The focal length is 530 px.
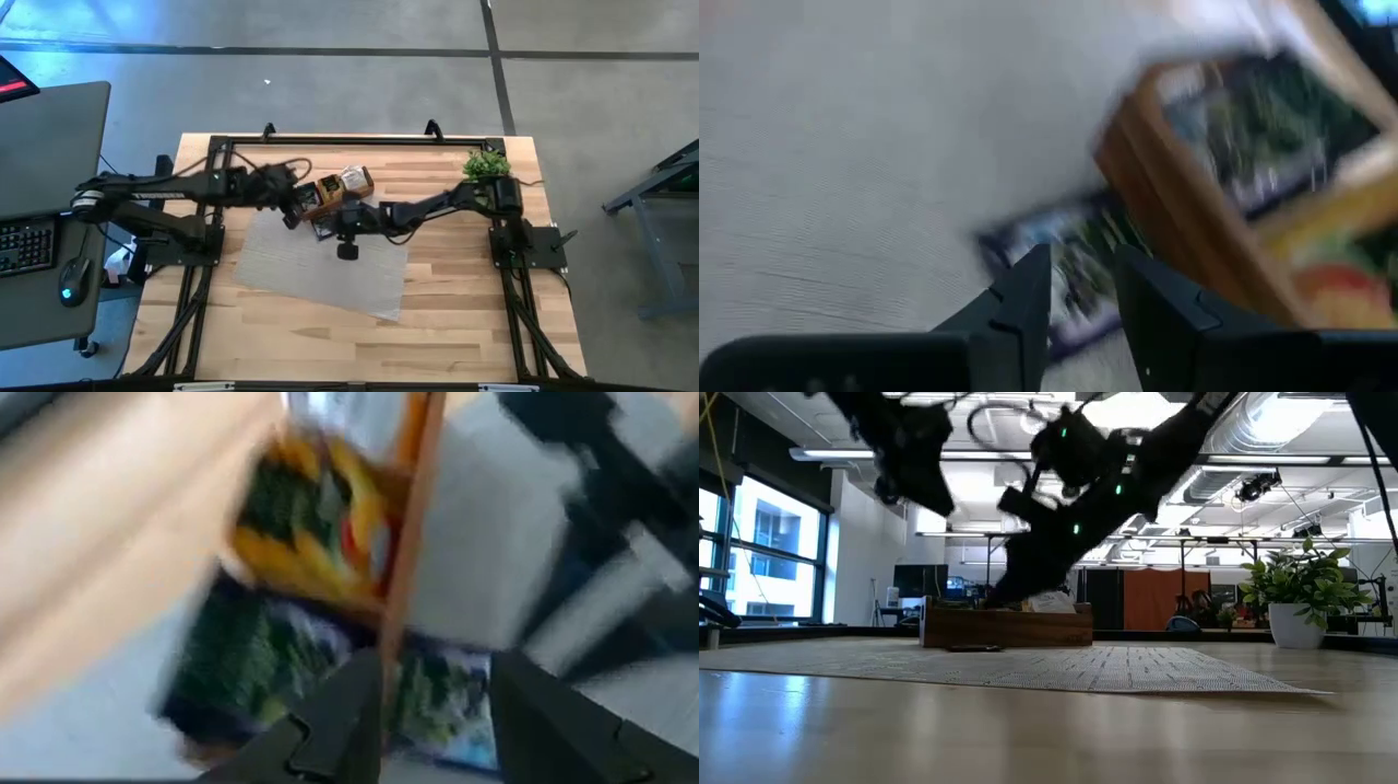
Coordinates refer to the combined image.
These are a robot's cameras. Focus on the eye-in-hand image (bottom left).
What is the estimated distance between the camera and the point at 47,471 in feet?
1.09

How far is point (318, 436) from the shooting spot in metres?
0.27

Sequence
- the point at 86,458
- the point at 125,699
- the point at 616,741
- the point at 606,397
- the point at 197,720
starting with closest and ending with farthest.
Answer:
the point at 616,741 < the point at 606,397 < the point at 197,720 < the point at 125,699 < the point at 86,458

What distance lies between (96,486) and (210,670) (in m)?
0.18

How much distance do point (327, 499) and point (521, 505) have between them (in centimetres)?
13.8

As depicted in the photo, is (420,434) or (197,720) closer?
(197,720)

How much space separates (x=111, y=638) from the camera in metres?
0.29

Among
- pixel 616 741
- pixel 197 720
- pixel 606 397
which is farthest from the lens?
pixel 197 720

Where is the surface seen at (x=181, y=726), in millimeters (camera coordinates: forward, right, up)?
(210, -64, -53)

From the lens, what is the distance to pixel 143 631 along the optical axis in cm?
29.6

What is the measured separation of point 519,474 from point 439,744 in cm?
17.9

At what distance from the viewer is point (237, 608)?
228 millimetres

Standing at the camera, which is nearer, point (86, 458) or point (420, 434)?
point (420, 434)

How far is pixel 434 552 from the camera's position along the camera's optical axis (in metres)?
0.32

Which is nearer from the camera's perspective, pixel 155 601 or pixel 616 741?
pixel 616 741

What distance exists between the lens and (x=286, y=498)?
0.830ft

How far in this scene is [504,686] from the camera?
93 millimetres

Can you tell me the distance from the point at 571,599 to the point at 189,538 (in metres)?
0.21

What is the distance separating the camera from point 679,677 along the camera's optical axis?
0.29 meters

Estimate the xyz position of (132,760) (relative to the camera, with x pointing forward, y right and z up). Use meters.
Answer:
(0.270, -0.106, -0.084)

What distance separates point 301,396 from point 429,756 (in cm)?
19.4

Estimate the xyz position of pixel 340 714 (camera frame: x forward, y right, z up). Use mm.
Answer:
(75, -1, -18)

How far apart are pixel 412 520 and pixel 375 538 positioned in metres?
0.02
